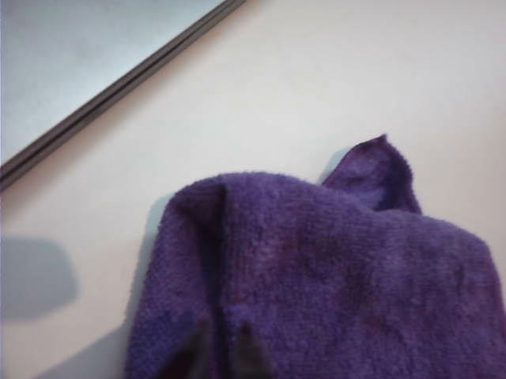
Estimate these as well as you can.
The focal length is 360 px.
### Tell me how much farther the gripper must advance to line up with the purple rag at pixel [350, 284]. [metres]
0.046 m

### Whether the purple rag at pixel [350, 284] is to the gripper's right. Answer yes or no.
Yes

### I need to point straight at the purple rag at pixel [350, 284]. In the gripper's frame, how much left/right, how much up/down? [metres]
Right 0.046 m, then down 0.026 m

